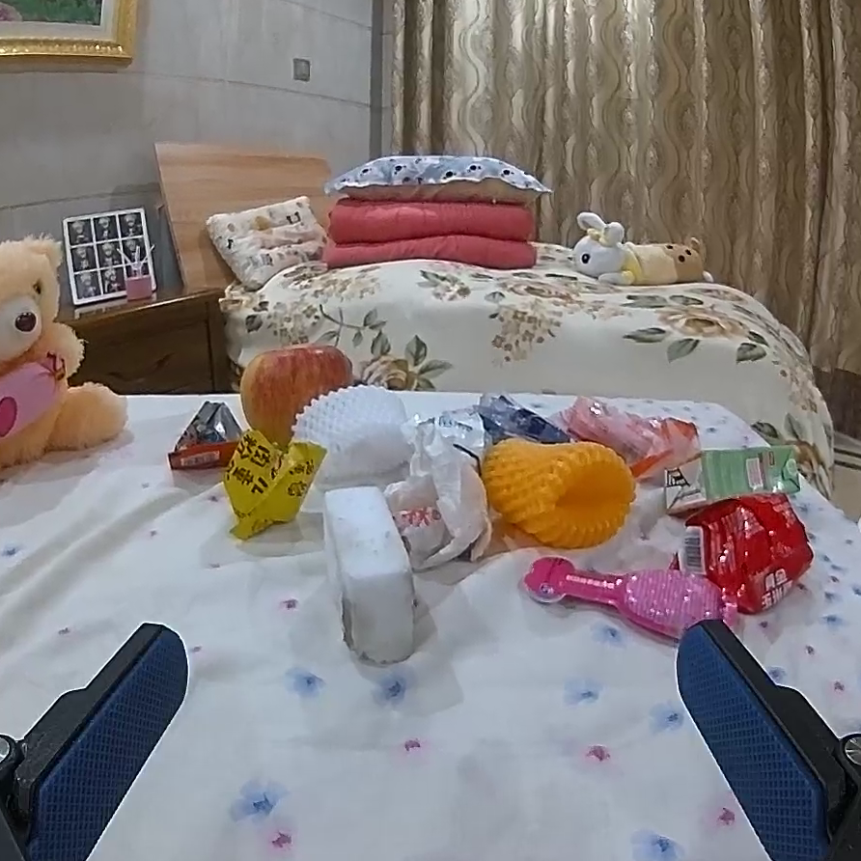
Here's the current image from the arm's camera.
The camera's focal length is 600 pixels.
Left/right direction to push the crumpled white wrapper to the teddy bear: left.
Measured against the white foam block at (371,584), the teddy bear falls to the left in the image.
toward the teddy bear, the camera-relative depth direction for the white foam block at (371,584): farther
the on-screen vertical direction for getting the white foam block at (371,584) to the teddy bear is up
